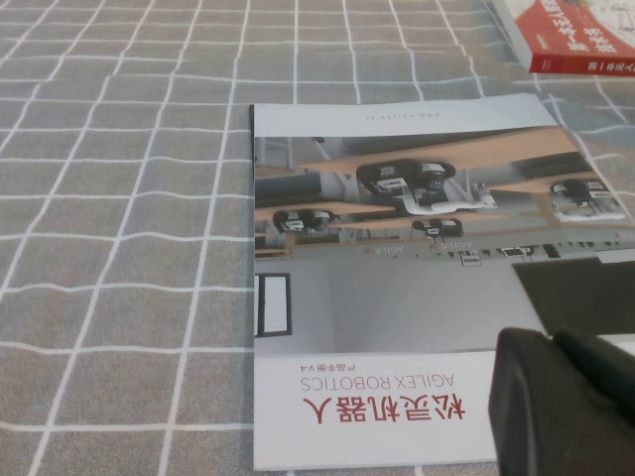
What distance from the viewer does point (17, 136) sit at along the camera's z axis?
427 mm

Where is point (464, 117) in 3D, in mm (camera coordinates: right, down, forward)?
(100, -87, 417)

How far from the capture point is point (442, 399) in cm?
25.0

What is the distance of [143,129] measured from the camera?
0.429m

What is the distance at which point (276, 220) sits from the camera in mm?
341

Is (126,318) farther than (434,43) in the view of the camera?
No

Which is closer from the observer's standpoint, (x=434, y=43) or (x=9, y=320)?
(x=9, y=320)

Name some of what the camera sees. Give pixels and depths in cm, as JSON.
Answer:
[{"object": "brochure", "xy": [397, 298], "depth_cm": 29.4}, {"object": "red book", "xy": [585, 41], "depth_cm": 48.1}]

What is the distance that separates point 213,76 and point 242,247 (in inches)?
8.20

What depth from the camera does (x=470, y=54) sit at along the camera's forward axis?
0.503 metres

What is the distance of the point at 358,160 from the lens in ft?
1.263

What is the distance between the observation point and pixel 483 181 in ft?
1.186

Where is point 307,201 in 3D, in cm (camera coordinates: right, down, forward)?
(-0.8, -2.5, 35.5)

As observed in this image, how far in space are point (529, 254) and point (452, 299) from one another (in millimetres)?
54

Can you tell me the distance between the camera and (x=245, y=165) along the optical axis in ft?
1.289

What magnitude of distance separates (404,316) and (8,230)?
233 mm

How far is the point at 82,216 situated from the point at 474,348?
23.5 centimetres

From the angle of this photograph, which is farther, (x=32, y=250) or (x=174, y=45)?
(x=174, y=45)
